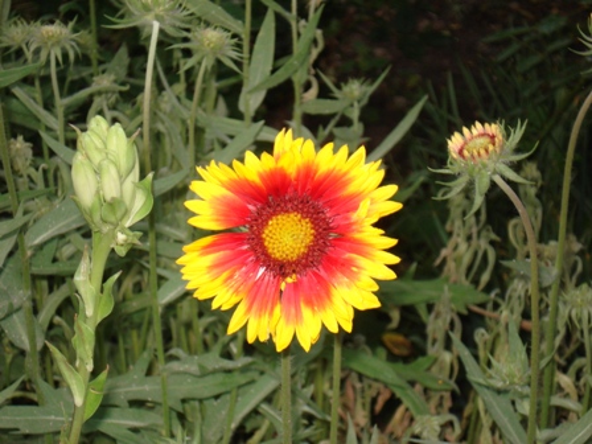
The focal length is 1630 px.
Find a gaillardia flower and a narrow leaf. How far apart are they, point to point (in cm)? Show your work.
Gaillardia flower: pixel (291, 239), depth ≈ 54.6 cm
Narrow leaf: pixel (259, 64), depth ≈ 71.7 cm
Difference in the image plane ≈ 7.7 cm
Depth difference = 71.7 - 54.6 = 17.1 cm
Distance = √(difference in the image plane² + depth difference²) = √(7.7² + 17.1²) = 18.8 cm
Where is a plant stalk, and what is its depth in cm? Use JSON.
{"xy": [151, 234], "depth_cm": 62.1}
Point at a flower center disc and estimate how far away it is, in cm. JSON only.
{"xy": [290, 234], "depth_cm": 54.7}
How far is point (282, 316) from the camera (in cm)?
53.2
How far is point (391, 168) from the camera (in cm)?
97.9
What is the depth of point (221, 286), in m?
0.53
